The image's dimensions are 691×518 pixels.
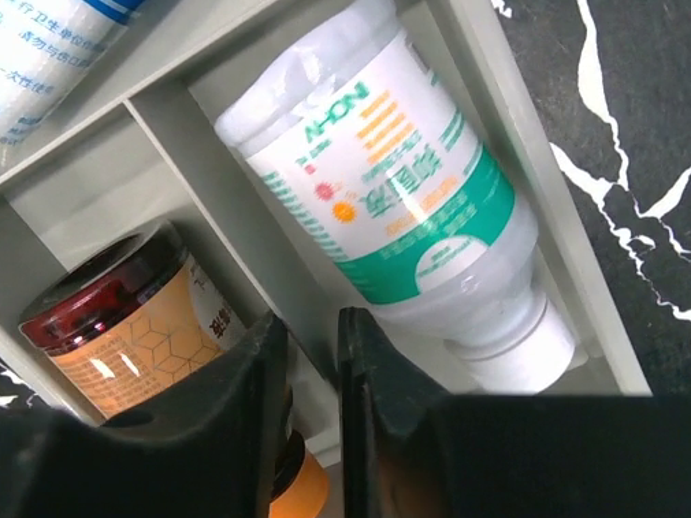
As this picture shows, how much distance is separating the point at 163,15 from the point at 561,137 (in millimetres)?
108

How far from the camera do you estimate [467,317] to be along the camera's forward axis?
0.431 feet

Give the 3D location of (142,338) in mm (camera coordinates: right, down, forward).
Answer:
(-47, 18, 125)

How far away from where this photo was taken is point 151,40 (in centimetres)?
13.5

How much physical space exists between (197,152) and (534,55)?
0.088 meters

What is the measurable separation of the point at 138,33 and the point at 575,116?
4.53 inches

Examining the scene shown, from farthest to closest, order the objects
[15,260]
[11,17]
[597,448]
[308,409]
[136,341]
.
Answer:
[308,409] > [15,260] > [136,341] > [11,17] > [597,448]

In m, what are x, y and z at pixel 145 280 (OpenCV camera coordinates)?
(-0.047, 0.005, 0.125)

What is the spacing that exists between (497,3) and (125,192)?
0.111m

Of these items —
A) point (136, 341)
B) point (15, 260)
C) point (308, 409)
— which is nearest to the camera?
point (136, 341)

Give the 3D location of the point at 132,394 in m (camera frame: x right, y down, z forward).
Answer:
(-0.051, 0.033, 0.129)

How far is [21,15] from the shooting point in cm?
10.2

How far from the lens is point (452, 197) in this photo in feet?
0.384

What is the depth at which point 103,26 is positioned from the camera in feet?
0.365

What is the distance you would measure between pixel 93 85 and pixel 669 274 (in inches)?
6.82

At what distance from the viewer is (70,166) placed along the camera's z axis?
0.150 m

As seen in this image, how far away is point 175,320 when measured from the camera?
128mm

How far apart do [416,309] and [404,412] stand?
0.178 feet

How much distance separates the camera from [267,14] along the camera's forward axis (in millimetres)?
124

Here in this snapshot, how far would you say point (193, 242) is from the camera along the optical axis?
15.8 cm

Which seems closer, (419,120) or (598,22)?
(419,120)

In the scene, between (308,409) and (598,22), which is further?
(308,409)

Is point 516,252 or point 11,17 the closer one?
point 11,17
